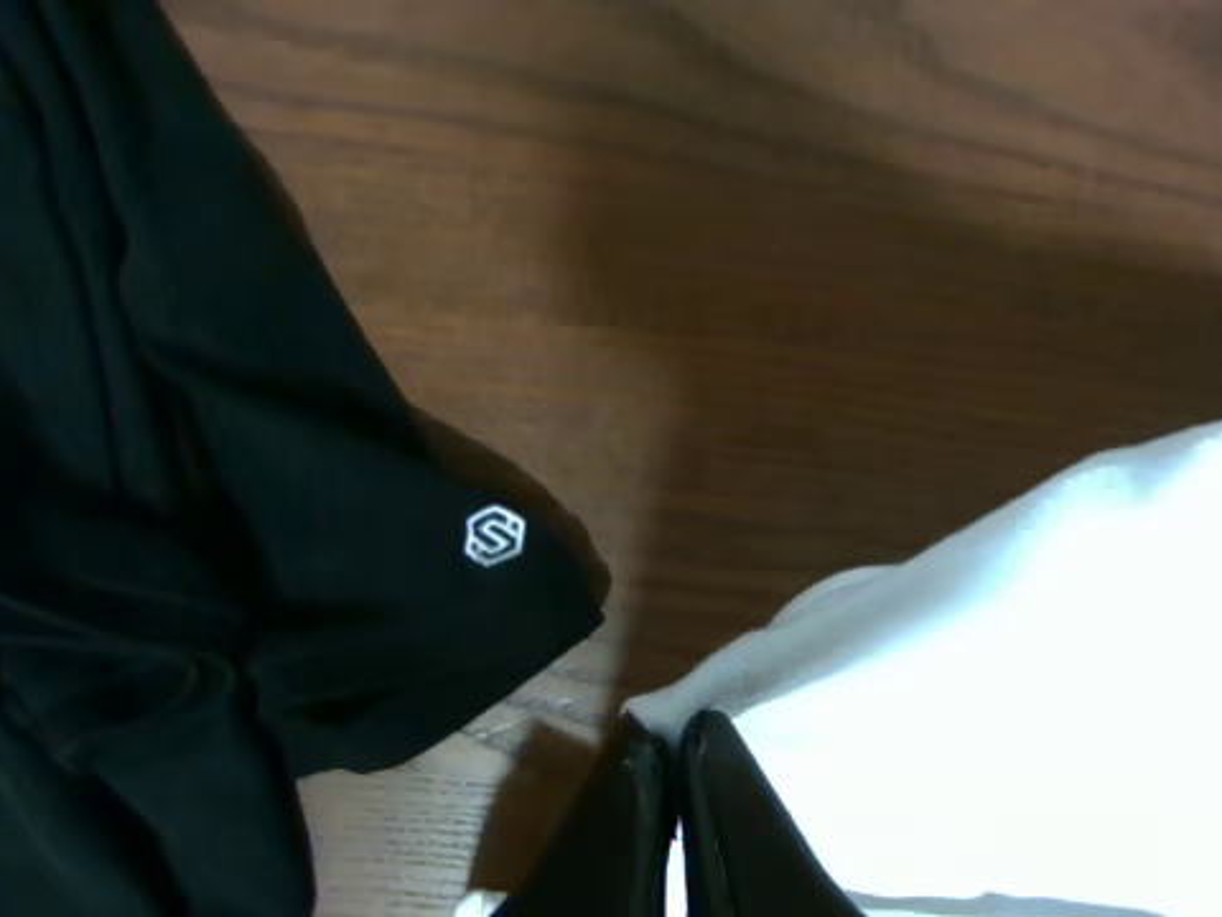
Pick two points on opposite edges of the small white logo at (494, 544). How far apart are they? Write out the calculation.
Physical size ≈ 1.8 cm
Edges: (492, 567), (498, 506)
Apparent size = √((498 - 492)² + (567 - 506)²) = 61 px
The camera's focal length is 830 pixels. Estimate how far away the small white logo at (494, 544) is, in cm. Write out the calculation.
Depth = focal length · physical size / apparent size = 830 · 1.8 / 61 = 24.5 cm
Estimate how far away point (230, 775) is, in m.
0.235
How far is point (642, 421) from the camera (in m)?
0.258
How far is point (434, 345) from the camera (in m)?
0.254
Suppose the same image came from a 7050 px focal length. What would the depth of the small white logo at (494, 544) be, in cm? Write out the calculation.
Depth = focal length · physical size / apparent size = 7050 · 1.8 / 61 = 208.0 cm
